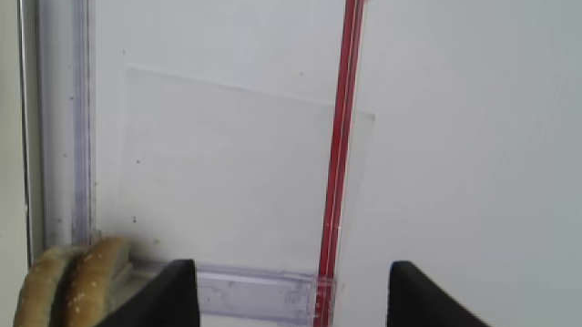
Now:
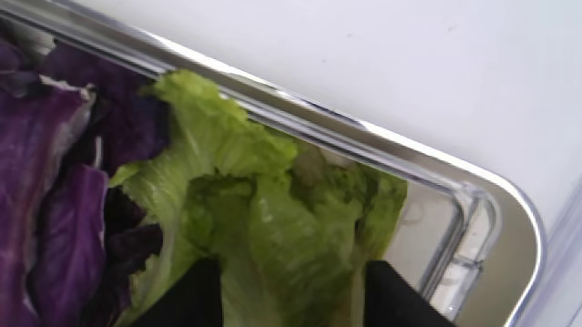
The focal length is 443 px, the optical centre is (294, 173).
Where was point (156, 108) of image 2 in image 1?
out of view
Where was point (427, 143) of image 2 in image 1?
out of view
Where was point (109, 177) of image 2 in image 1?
out of view
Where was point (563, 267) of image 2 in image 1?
out of view
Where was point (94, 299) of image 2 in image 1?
out of view
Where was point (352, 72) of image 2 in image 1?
out of view
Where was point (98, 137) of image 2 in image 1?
out of view
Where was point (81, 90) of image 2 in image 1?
out of view
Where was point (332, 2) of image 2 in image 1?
out of view
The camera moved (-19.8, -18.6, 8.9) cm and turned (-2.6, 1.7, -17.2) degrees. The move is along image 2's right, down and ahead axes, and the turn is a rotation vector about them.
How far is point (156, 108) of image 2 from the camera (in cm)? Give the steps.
Match in image 1: out of view, so can't triangulate
Depth ≈ 14.4 cm
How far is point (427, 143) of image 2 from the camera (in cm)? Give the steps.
Match in image 1: out of view, so can't triangulate
Depth ≈ 16.5 cm
